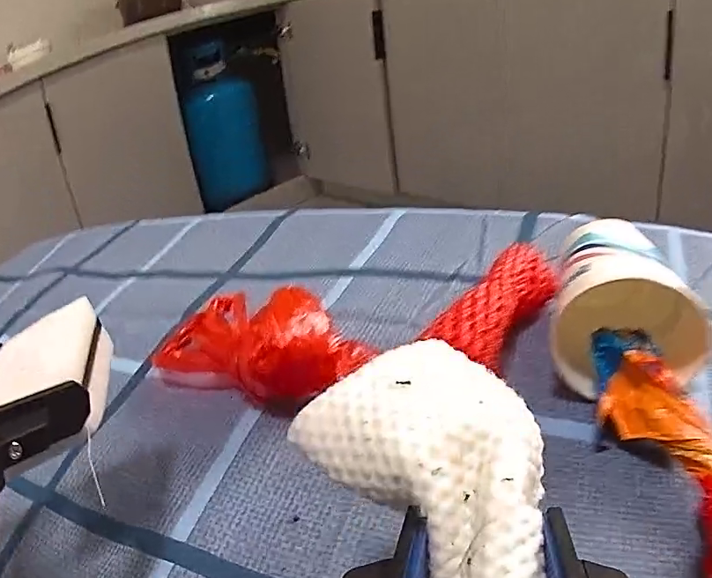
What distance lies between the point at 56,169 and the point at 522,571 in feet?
5.242

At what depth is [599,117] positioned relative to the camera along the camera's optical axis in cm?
106.1

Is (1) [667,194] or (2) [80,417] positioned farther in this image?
(1) [667,194]

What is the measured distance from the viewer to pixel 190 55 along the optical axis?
171.8cm

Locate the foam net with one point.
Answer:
(468,463)

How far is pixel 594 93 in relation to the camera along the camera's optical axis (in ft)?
3.435

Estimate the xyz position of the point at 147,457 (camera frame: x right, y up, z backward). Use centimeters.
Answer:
(-10.7, -7.8, -24.9)

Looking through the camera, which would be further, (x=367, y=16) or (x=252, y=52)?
(x=252, y=52)

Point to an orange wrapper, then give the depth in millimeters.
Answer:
(663, 411), 181 millimeters

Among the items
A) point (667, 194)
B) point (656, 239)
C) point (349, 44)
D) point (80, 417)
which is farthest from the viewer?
point (349, 44)

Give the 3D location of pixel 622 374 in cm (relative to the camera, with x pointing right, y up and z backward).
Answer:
(10.9, -3.3, -20.3)

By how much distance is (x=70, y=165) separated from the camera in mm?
1376

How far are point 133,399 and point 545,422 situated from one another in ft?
0.745

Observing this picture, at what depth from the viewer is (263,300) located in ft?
1.167

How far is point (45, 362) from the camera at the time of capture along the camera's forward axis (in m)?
0.174

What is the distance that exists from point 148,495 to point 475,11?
127.0 centimetres

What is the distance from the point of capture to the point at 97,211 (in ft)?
4.846

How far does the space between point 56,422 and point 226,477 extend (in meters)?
0.091

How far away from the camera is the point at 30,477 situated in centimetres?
25.7

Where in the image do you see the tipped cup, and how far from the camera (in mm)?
(632, 322), 206 mm
